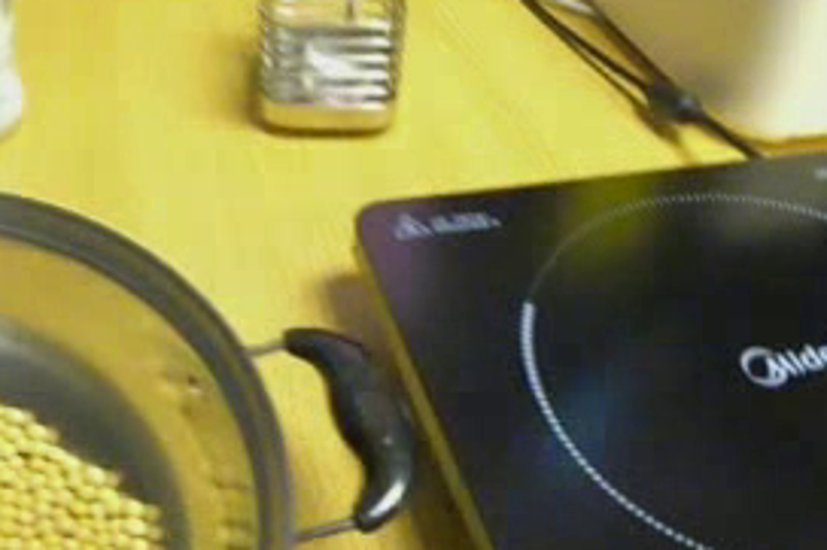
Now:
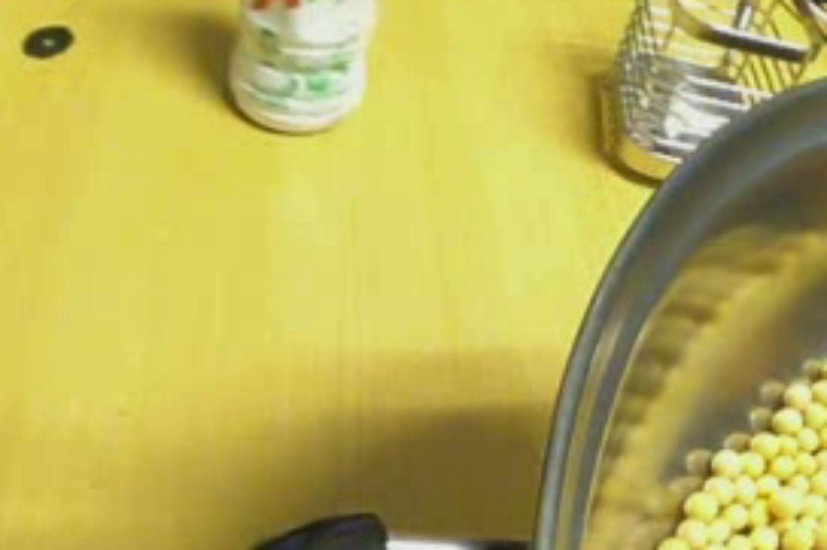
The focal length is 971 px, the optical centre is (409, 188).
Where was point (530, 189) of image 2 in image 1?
[173, 160]
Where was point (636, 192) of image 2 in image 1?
[276, 145]
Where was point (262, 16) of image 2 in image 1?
out of view
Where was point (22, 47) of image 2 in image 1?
out of view
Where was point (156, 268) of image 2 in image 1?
out of view
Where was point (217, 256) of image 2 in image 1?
out of view
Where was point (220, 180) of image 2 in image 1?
out of view
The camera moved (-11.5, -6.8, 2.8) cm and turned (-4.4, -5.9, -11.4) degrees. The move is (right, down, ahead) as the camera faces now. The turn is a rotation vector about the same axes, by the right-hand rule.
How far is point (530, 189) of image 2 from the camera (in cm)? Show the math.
In image 1: (173, 160)
Lens distortion: small
With the camera's turn undone = (173, 160) rotated by (4.4, 5.9, 11.4) degrees = (292, 51)
Shift in x = 292 - 530 = -238 px
Pixels from centre = 292 - 409 = -117 px
Depth = (focal length * move right - pixels from centre * move ahead) / shift = (971 * (-11.5) - (-117) * 2.8) / (-238) = (-11166.5 - (-327.6)) / (-238) = -10838.9 / (-238) = 45.5 cm
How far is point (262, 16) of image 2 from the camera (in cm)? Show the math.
In image 1: out of view, so can't triangulate
Depth ≈ 42.1 cm
